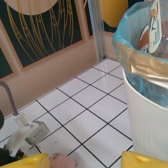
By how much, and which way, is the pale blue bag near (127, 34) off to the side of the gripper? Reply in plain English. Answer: 6.1 centimetres right, more or less.
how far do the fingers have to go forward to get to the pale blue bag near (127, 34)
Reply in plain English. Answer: Something like 17.6 centimetres.
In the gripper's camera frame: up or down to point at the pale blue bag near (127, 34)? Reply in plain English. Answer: Should be up.
